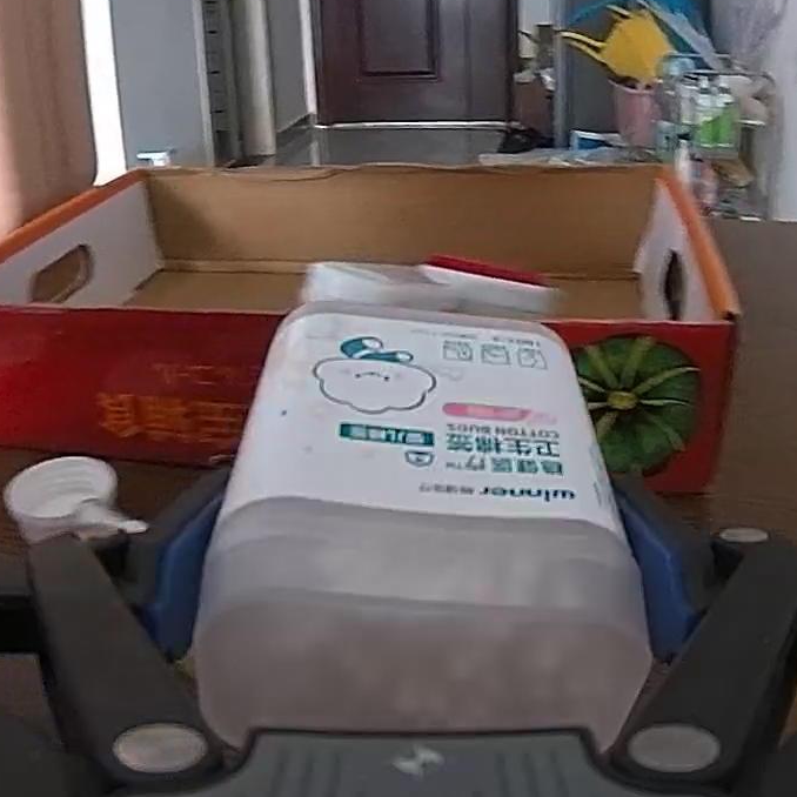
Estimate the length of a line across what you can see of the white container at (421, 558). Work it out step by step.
Real size ≈ 5.1 cm
Edge pixels: (218, 524), (621, 528)
Apparent size = √((621 − 218)² + (528 − 524)²) = 403 px
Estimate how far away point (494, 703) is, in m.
0.098
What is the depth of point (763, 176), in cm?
204.8
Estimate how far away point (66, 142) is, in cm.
62.2
